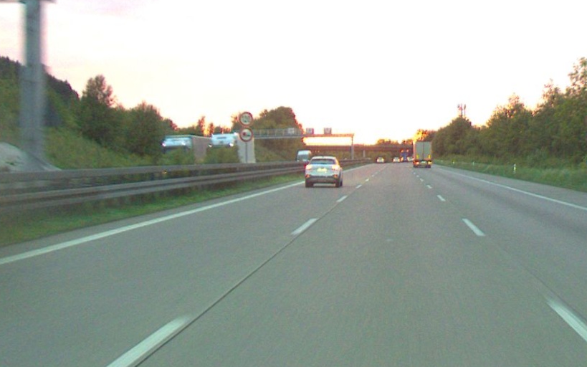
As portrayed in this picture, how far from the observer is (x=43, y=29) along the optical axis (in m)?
28.7

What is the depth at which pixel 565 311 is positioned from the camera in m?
11.5

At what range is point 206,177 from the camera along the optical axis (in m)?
48.7

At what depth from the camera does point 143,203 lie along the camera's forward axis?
35.2m

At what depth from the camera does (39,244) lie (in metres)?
21.2

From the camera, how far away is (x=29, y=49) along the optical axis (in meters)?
28.5

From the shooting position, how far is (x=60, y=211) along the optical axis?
90.1 ft

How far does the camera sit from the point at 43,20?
28.7m
